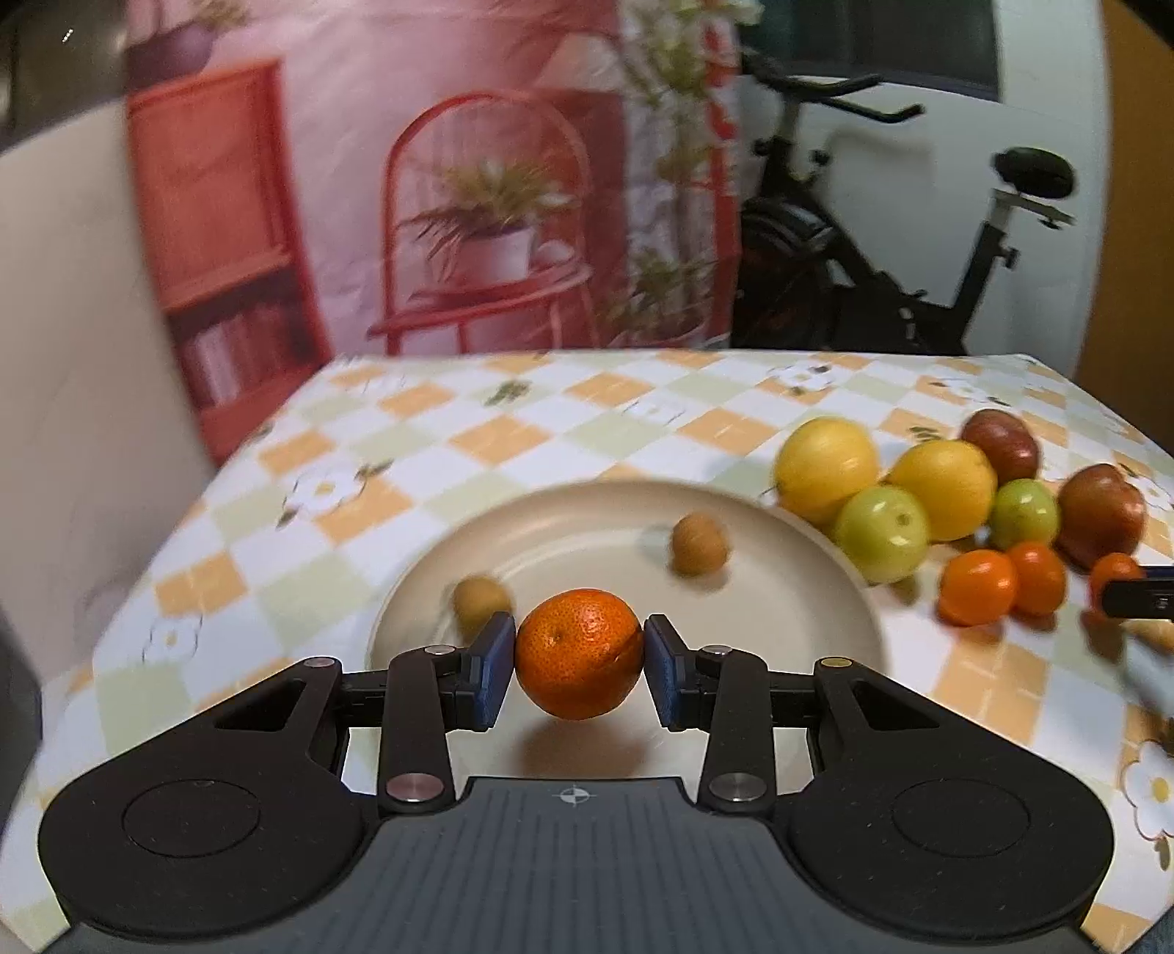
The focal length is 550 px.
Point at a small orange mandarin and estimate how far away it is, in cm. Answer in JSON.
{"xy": [579, 652], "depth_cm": 13.8}
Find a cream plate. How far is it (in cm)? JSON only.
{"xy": [829, 579], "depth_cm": 21.8}
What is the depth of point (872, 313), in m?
1.149
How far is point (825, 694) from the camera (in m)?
0.085
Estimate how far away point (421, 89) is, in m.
0.617
